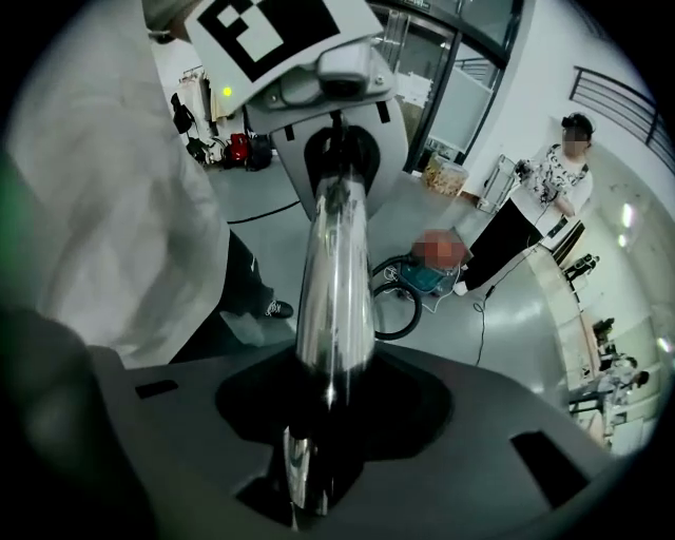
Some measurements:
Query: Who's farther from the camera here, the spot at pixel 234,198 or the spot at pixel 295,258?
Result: spot at pixel 234,198
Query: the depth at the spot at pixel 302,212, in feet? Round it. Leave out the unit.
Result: 5
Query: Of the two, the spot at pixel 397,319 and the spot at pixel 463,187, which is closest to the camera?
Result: spot at pixel 397,319
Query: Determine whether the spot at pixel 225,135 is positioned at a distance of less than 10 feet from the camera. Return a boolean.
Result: true
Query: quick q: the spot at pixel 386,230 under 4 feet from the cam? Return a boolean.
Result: false
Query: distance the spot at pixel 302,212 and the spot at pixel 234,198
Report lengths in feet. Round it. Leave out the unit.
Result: 3
